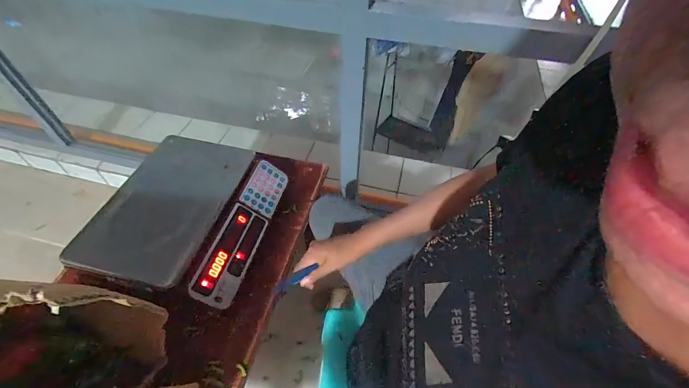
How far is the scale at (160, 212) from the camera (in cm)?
63.1
